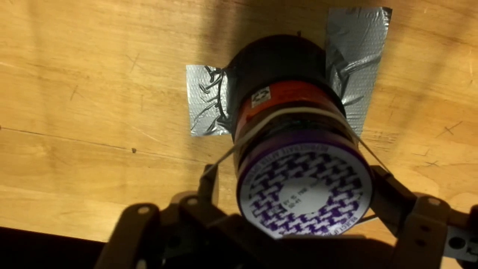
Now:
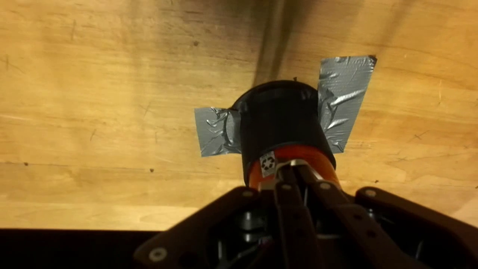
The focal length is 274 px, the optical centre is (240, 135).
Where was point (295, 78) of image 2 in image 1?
[299, 33]
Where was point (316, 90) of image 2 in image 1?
[324, 50]
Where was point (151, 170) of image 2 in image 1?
[133, 150]
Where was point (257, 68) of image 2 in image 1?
[257, 16]
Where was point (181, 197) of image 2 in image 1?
[165, 196]
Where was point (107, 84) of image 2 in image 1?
[95, 26]
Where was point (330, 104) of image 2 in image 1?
[340, 70]
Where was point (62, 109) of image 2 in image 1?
[45, 54]
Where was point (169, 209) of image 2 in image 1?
hidden
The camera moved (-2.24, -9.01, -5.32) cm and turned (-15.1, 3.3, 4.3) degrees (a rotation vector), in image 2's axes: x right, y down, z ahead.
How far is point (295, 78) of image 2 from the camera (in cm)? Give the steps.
Same point in image 1: (299, 33)
Lens distortion: small
With the camera's turn undone = (299, 33) rotated by (15.1, -3.3, -4.3) degrees = (278, -63)
Parallax in y = -63 - 78 = -141 px
Pixels from centre = -63 - 135 = -198 px
Depth = (focal length * move down - pixels from centre * move ahead) / parallax = (274 * (-9.01) - (-198) * (-5.32)) / (-141) = (-2468.74 - 1053.36) / (-141) = -3522.1 / (-141) = 25.0 cm
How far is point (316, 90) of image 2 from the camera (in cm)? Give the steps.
Same point in image 1: (324, 50)
Lens distortion: small
With the camera's turn undone = (324, 50) rotated by (15.1, -3.3, -4.3) degrees = (307, -43)
Parallax in y = -43 - 90 = -133 px
Pixels from centre = -43 - 135 = -178 px
Depth = (focal length * move down - pixels from centre * move ahead) / parallax = (274 * (-9.01) - (-178) * (-5.32)) / (-133) = (-2468.74 - 946.96) / (-133) = -3415.7 / (-133) = 25.7 cm
